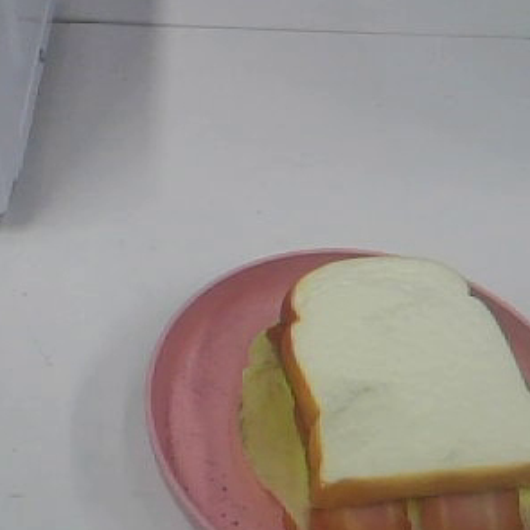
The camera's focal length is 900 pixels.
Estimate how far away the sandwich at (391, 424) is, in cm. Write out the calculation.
Physical span ≈ 12.8 cm
Opposite edges: (269, 492), (515, 357)
Span in pixels = sqrt((515 - 269)^2 + (492 - 357)^2) = 281 px
Depth = focal length * physical span / span in pixels = 900 * 12.8 / 281 = 41.0 cm
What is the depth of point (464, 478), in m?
0.38
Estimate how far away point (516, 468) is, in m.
0.38
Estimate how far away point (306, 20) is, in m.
0.70
